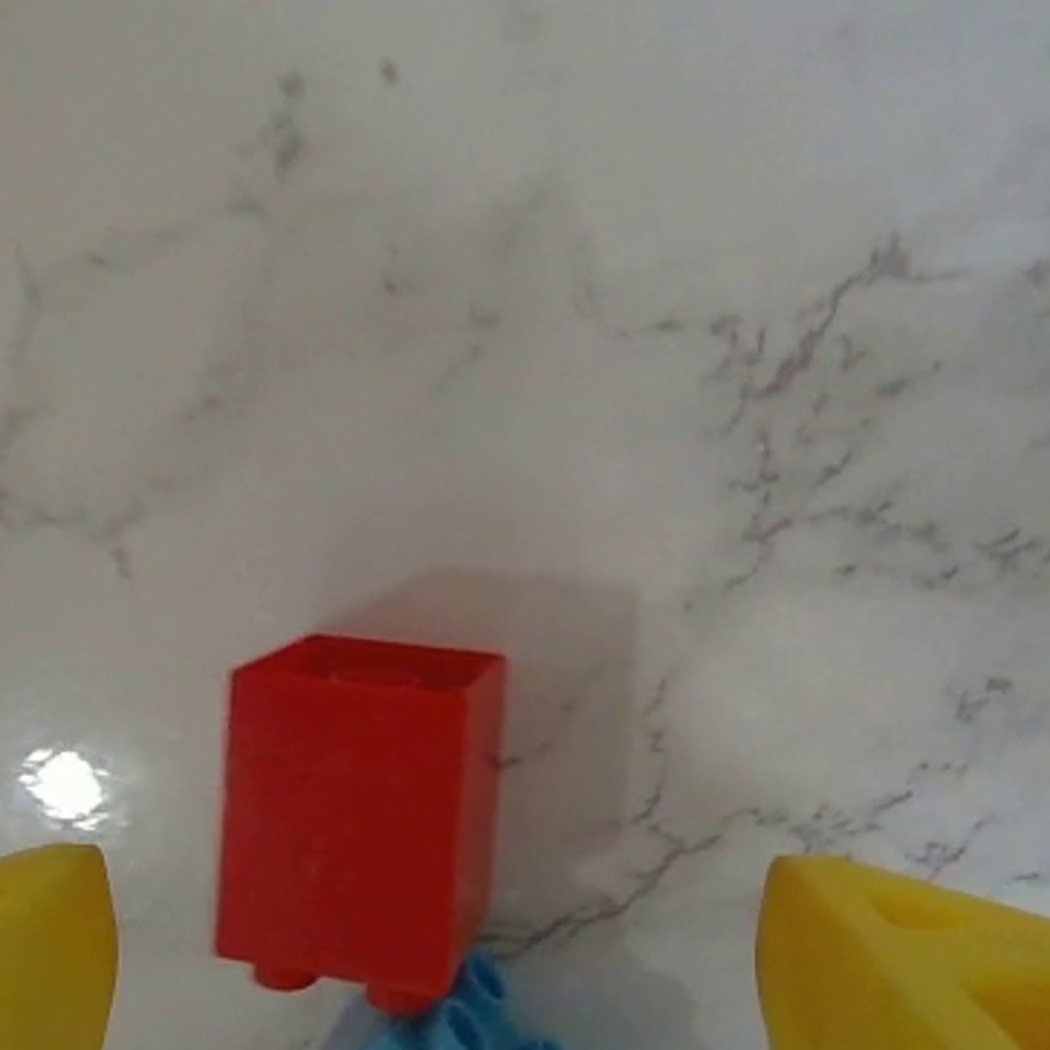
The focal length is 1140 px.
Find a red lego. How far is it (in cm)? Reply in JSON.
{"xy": [363, 744], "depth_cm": 14.3}
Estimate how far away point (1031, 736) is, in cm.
15.5
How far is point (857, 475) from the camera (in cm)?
15.9
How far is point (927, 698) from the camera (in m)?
0.158
